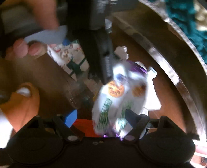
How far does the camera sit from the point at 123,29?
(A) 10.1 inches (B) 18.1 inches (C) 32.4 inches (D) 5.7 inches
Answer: (A)
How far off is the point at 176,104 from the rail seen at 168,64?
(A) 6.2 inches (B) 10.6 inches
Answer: (A)
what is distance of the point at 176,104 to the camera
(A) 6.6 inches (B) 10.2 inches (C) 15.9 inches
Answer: (B)
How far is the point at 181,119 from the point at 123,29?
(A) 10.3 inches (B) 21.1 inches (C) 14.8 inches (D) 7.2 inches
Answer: (C)
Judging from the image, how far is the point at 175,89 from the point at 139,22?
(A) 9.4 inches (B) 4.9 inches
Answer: (A)
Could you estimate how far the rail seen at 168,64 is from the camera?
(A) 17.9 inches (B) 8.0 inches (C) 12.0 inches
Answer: (B)
